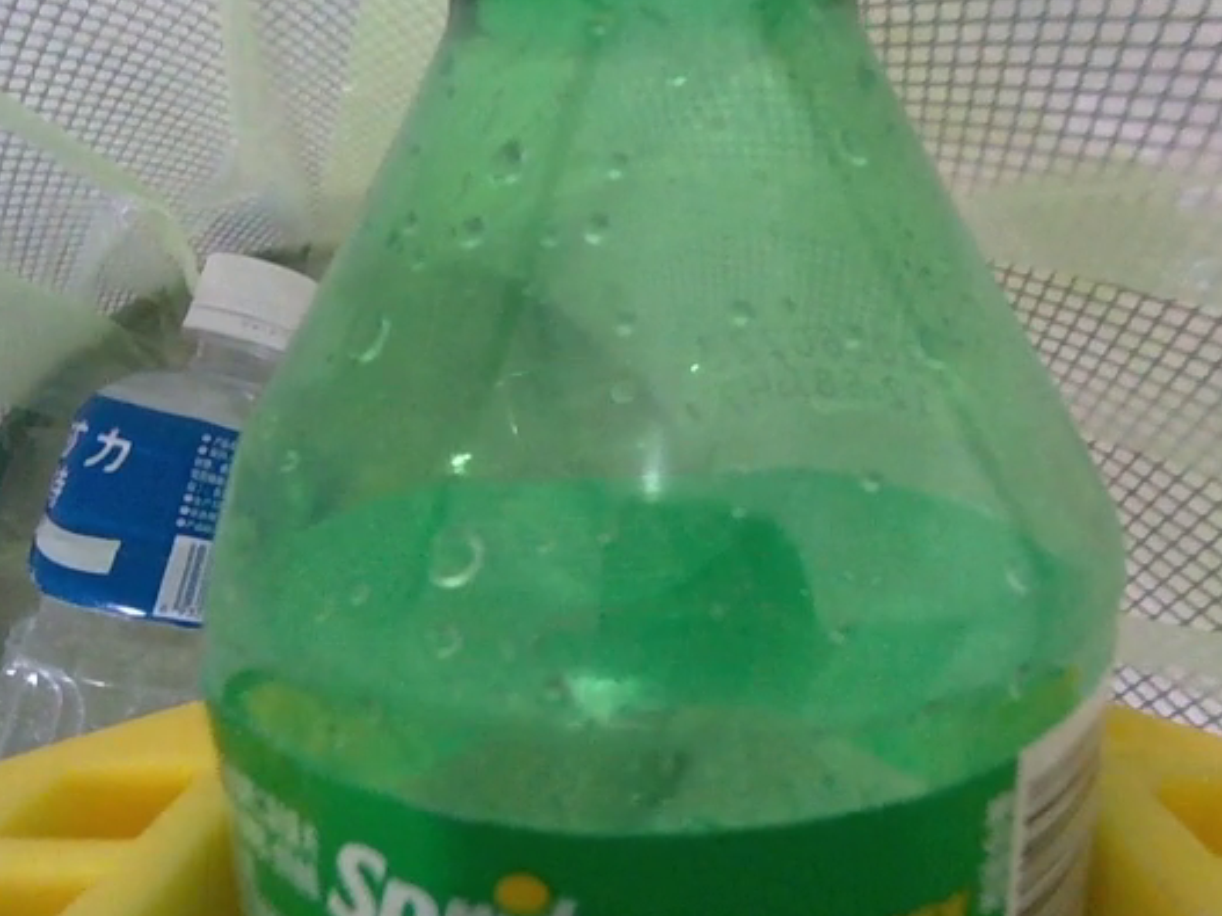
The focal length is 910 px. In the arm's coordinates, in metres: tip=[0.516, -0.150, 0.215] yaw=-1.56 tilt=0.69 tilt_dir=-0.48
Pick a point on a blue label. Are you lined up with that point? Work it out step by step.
Blue label: at (121, 543)
Where the gripper would land if it went straight down: (666, 719)
Offset right in the picture ~ -0.077 m
Offset up in the picture ~ 0.013 m
Picture right, in the arm's axes = (cos(yaw), sin(yaw)) = (cos(-1.56), sin(-1.56)) = (0.011, -1.000)
Picture up, in the arm's axes = (-sin(yaw), cos(yaw)) = (1.000, 0.011)
Move = offset right * picture right + offset up * picture up = -0.077 * (0.011, -1.000) + 0.013 * (1.000, 0.011) = (0.012, 0.077) m
Goal = tip + move = (0.516, -0.150) + (0.012, 0.077) = (0.528, -0.073) m
Distance to move = sqrt(0.012**2 + 0.077**2) = 0.078 m
Lined up (within 0.02 m)? 0.078 >= 0.02, so no
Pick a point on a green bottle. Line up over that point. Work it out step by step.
Green bottle: at (664, 608)
Where the gripper would land if it went straight down: (666, 719)
Offset right in the picture ~ -0.014 m
Offset up in the picture ~ 0.016 m
Picture right, in the arm's axes = (cos(yaw), sin(yaw)) = (cos(-1.56), sin(-1.56)) = (0.011, -1.000)
Picture up, in the arm's axes = (-sin(yaw), cos(yaw)) = (1.000, 0.011)
Move = offset right * picture right + offset up * picture up = -0.014 * (0.011, -1.000) + 0.016 * (1.000, 0.011) = (0.016, 0.014) m
Goal = tip + move = (0.516, -0.150) + (0.016, 0.014) = (0.532, -0.136) m
Distance to move = sqrt(0.016**2 + 0.014**2) = 0.021 m
Already lined up (within 0.02 m)? 0.021 >= 0.02, so no
